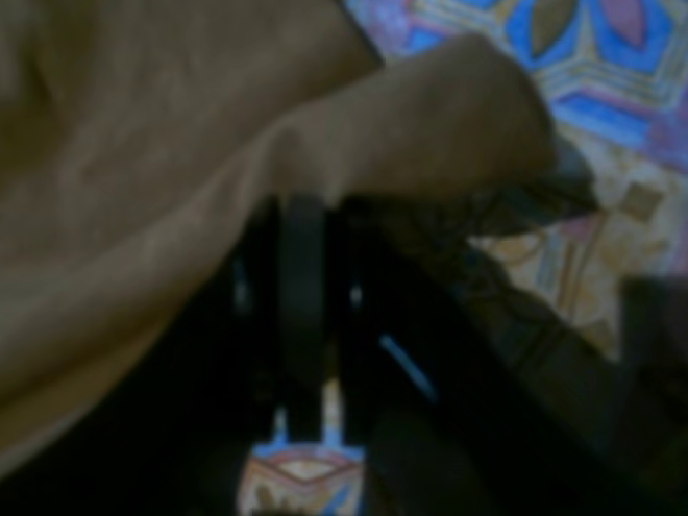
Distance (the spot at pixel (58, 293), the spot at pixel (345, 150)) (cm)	8.1
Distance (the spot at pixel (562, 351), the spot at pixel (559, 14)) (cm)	8.2
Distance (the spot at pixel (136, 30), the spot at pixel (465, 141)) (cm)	9.0
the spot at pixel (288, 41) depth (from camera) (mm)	141
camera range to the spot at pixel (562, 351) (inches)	5.4
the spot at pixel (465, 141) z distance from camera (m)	0.117
